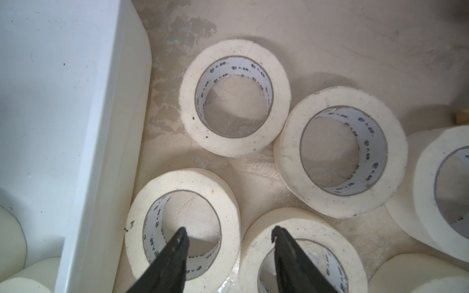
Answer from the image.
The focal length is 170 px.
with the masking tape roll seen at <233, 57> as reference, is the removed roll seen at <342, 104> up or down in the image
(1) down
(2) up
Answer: (1)
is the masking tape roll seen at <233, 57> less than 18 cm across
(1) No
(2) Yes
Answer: (2)
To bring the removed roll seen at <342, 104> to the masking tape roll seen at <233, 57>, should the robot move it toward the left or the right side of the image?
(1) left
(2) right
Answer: (1)
